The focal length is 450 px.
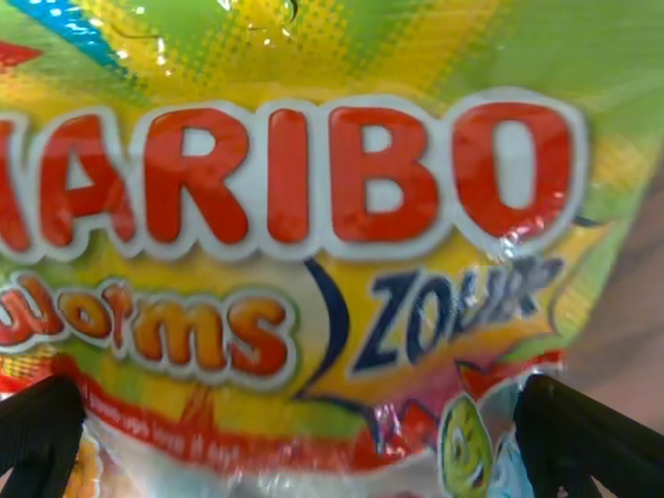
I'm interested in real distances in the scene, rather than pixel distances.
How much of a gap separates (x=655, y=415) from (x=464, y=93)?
95 millimetres

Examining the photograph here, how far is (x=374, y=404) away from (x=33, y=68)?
76 mm

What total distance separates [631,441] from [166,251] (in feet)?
0.245

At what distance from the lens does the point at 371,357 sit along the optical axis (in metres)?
0.071

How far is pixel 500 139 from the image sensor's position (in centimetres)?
7.1

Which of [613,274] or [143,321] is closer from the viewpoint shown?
[143,321]

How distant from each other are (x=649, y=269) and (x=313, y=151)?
0.277 feet

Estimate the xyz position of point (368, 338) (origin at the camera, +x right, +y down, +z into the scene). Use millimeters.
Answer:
(6, 14, 70)

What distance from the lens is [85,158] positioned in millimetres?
66

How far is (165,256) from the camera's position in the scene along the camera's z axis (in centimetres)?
6.6

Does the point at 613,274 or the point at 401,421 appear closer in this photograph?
the point at 401,421

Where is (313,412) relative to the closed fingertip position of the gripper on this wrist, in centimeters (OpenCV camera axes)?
(0.5, -0.8, -2.3)

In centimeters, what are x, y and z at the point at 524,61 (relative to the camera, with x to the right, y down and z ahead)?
(3.0, -2.9, 7.2)

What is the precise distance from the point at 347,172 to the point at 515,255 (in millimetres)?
30

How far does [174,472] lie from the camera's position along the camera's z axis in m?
0.074

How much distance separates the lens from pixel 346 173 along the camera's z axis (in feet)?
0.218

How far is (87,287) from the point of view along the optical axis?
0.070 m

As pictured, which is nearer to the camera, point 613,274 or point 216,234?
point 216,234

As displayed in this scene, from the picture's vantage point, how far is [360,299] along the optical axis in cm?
6.8

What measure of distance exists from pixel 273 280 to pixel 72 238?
1.28 inches

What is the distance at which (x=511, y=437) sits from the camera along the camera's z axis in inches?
3.64

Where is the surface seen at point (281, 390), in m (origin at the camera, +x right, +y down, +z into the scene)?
(-0.008, 0.022, 0.070)

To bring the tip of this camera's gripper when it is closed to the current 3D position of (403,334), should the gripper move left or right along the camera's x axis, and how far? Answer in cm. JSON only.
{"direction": "right", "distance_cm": 1.9}

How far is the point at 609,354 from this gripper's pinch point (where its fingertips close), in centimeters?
7.4
